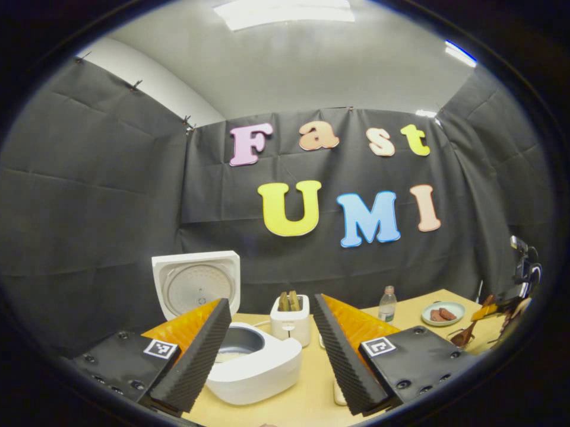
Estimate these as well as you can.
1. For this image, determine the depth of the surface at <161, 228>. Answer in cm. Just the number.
92.3
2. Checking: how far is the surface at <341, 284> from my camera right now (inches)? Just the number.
35.3
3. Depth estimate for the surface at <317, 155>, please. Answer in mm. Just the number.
1038
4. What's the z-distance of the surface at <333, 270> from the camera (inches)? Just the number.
36.2
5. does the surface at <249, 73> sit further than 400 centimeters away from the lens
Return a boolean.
False
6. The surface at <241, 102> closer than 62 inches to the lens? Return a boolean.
False
